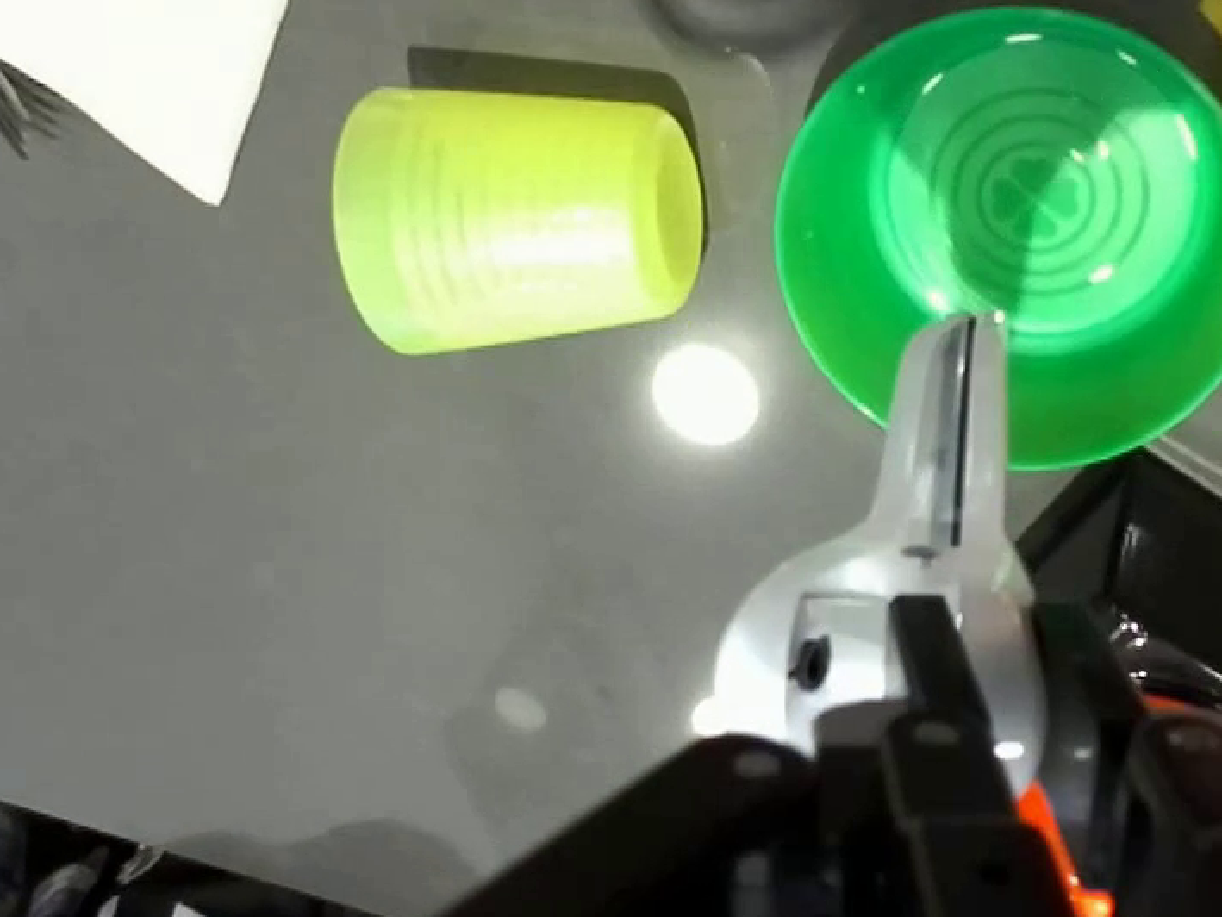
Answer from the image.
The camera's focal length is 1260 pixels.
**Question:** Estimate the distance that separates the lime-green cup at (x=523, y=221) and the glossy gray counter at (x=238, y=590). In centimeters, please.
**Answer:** It comes to 32.3 cm.

